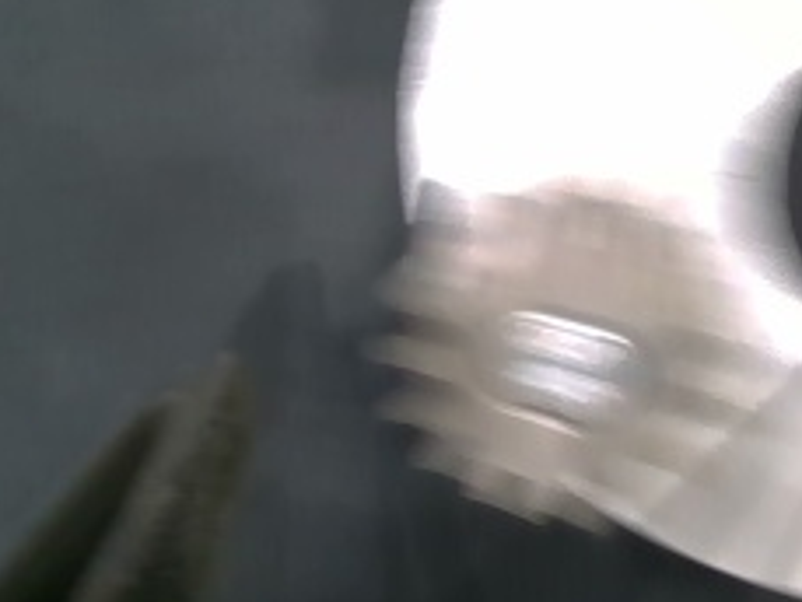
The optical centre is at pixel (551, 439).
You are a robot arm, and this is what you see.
Report the vector from the camera to the pinned small gear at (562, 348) as three numbers in m, with axes x right, y down, z forward.

0.001, -0.013, 0.162

